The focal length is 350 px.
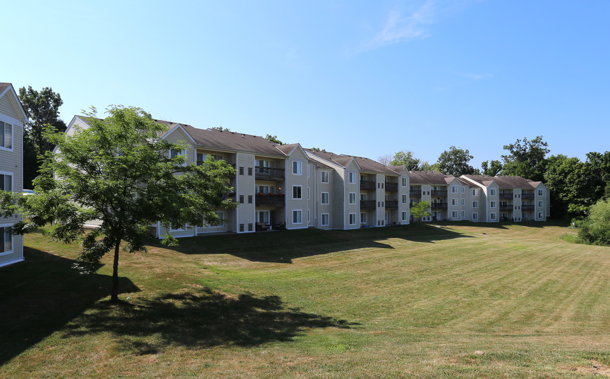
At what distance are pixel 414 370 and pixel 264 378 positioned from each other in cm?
335

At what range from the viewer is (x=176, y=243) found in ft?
56.6

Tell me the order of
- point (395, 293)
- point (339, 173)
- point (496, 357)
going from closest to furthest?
point (496, 357) < point (395, 293) < point (339, 173)

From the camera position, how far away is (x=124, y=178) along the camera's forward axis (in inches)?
550

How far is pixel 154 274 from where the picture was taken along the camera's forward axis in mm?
19297

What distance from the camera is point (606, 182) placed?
73.6 metres

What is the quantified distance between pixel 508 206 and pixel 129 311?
85.1 m

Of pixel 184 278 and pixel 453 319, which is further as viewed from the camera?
pixel 184 278

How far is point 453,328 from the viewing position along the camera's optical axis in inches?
539

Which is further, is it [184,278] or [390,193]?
[390,193]

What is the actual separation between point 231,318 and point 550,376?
10.5 metres

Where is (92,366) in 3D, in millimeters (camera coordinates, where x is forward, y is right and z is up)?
(8992, -5549, -4608)

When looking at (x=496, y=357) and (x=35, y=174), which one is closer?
(x=496, y=357)

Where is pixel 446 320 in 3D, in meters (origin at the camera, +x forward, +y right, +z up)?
(14.94, 6.12, -5.67)

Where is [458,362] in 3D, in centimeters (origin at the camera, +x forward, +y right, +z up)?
(799, 356, -402)

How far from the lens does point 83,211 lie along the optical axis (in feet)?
44.7

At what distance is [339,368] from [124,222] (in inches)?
381

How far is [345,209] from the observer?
47.8m

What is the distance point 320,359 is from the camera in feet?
29.7

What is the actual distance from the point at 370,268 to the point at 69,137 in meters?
20.2

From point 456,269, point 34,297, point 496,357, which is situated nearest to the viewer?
point 496,357

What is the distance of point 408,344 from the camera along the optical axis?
10.7m

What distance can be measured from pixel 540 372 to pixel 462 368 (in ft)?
4.72
